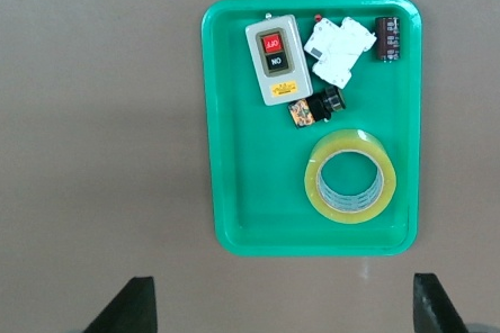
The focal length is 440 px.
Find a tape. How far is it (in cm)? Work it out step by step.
Pixel: (341, 208)
Opposite edges: (350, 129), (350, 223)
Size in the image = 223 - 129 = 94 px
Real size ≈ 11.6 cm
Depth = focal length · real size / size in the image = 440 · 11.6 / 94 = 54.3 cm
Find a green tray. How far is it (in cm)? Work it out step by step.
Pixel: (267, 217)
Opposite edges: (209, 127), (420, 124)
Size in the image = √((420 - 209)² + (127 - 124)²) = 211 px
Real size ≈ 26.2 cm
Depth = focal length · real size / size in the image = 440 · 26.2 / 211 = 54.6 cm
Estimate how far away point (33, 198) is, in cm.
60.6
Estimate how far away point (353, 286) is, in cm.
61.6
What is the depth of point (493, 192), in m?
0.58
